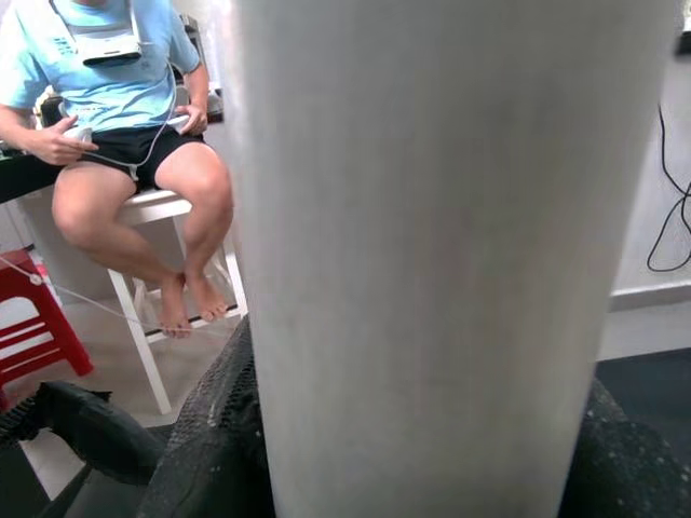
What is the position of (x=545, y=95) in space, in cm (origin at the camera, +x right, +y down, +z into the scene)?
(2.0, -1.6, 4.4)

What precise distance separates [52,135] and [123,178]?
176mm

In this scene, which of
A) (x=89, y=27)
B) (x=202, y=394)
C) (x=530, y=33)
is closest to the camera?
(x=530, y=33)

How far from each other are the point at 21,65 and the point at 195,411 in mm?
1343

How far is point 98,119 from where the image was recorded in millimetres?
1106

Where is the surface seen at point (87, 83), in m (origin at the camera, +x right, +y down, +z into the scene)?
(-0.642, -0.426, 1.083)

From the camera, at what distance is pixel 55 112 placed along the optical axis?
1.120 meters

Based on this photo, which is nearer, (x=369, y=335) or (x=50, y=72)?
(x=369, y=335)

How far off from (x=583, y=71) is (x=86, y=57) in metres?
1.292

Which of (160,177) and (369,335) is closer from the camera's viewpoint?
(369,335)

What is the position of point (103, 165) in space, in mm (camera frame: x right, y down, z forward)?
(-611, -224, 1096)

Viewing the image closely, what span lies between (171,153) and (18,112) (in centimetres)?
38.0

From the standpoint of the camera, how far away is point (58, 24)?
1.039m

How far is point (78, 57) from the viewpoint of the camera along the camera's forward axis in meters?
1.059

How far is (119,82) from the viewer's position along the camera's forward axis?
3.598 feet

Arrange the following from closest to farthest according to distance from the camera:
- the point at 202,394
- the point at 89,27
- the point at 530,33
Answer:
the point at 530,33 < the point at 202,394 < the point at 89,27

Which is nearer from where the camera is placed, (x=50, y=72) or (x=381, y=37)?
(x=381, y=37)

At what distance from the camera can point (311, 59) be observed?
0.046 m

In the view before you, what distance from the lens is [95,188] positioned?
106.9 centimetres

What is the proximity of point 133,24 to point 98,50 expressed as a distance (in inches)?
4.14

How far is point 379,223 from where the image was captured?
49 millimetres

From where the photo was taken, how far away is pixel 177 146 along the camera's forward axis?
45.06 inches

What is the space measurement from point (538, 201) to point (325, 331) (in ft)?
0.097
